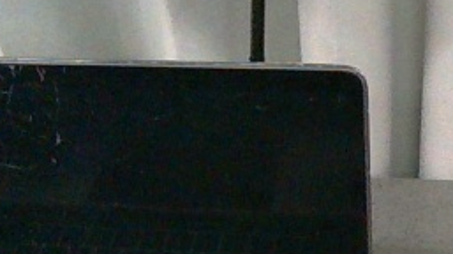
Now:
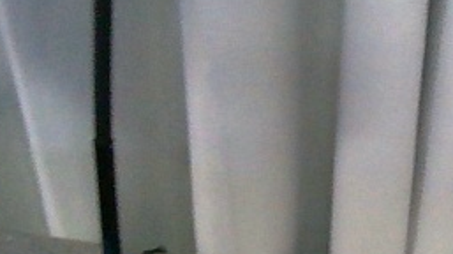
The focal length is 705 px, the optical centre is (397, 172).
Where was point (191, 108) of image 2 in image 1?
[309, 38]
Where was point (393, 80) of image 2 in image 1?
out of view
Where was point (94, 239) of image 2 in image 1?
hidden
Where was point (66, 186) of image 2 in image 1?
hidden
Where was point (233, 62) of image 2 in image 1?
out of view
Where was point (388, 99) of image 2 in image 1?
out of view
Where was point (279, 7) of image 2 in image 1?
out of view
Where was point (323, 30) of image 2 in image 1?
out of view
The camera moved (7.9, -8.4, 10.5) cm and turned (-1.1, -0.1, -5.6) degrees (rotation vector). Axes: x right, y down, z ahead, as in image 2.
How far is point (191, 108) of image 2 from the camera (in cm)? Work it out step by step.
Same point in image 1: (309, 38)
Lens distortion: small
Without the rotation = (309, 38) rotated by (1.1, 0.1, 5.6) degrees = (324, 16)
Disparity in x = 324 - 191 = 133 px
Pixels from centre = 324 - 397 = -73 px
Depth = (focal length * move right - pixels from centre * move ahead) / disparity = (705 * 7.9 - (-73) * 10.5) / 133 = (5569.5 - (-766.5)) / 133 = 6336 / 133 = 47.6 cm
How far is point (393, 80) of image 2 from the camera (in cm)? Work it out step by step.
Same point in image 1: out of view, so can't triangulate
Estimated depth: about 42.2 cm
